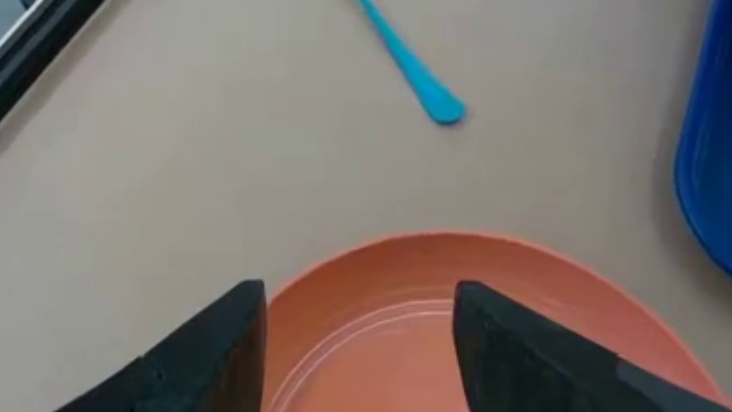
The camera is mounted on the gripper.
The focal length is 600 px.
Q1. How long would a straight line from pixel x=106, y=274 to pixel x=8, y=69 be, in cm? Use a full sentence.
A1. Measured point to point, pixel x=106, y=274 and pixel x=8, y=69 are 16 cm apart.

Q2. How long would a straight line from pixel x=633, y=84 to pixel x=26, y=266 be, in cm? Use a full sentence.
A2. Measured point to point, pixel x=633, y=84 and pixel x=26, y=266 are 39 cm apart.

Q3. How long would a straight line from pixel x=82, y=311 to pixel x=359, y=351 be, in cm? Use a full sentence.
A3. Measured point to point, pixel x=82, y=311 and pixel x=359, y=351 are 15 cm apart.

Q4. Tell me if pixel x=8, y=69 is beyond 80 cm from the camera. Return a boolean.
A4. False

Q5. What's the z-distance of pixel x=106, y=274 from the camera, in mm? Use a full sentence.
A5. Seen from the camera, pixel x=106, y=274 lies at a depth of 321 mm.

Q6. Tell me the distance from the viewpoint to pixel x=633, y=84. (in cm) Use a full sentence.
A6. The camera sees pixel x=633, y=84 at a depth of 40 cm.

